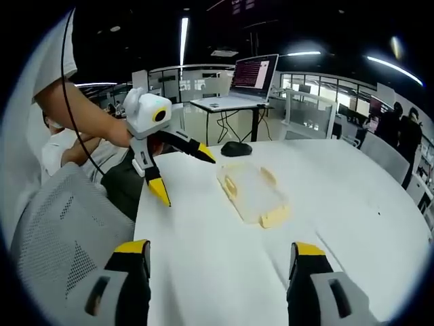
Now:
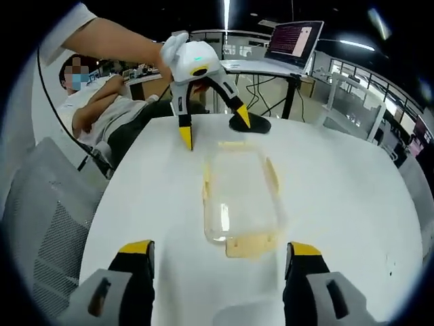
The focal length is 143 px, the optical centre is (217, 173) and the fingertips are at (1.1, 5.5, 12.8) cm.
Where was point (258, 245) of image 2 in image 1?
[280, 214]
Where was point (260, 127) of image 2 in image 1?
[243, 151]
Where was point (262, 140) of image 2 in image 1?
[250, 159]
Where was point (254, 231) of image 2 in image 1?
[274, 207]
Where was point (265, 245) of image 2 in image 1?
[283, 213]
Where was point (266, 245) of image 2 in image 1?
[283, 213]
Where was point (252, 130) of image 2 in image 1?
[240, 153]
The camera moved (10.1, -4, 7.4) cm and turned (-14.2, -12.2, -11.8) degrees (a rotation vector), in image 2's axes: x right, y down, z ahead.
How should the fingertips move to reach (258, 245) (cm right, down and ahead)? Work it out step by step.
Same point in image 1: (280, 214)
Lens distortion: large, but it has little effect on this depth
Without the rotation = (280, 214) rotated by (14.2, 12.2, 11.8) degrees = (309, 196)
Disparity in x = 309 - 258 = 51 px
Pixels from centre = 309 - 217 = 92 px
Depth = (focal length · move right - pixels from centre · move ahead) / disparity = (143 · 10.1 - 92 · 7.4) / 51 = (1444.3 - 680.8) / 51 = 763.5 / 51 = 15.0 cm
Right of the camera ≈ 4.8 cm
Down from the camera ≈ 8.6 cm
From the fingertips = (right, down, depth) - fingertips = (4.8, 8.6, 15.0) - (1.1, 5.5, 12.8) = (3.7, 3.1, 2.2) cm
Between the fingers? no
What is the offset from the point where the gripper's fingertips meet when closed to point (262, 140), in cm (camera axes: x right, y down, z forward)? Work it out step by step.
Same point in image 1: (250, 159)
Lens distortion: too large to triangulate
Depth by eye ≈ 30.0 cm
Right of the camera ≈ 10.0 cm
Down from the camera ≈ -7.2 cm
From the fingertips = (right, down, depth) - fingertips = (10.0, -7.2, 30.0) - (1.1, 5.5, 12.8) = (8.9, -12.7, 17.2) cm
Between the fingers? no
